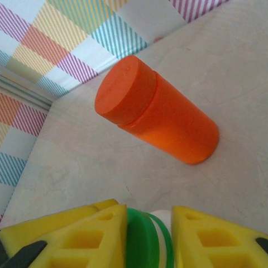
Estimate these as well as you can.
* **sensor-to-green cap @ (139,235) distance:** 3.3 inches.
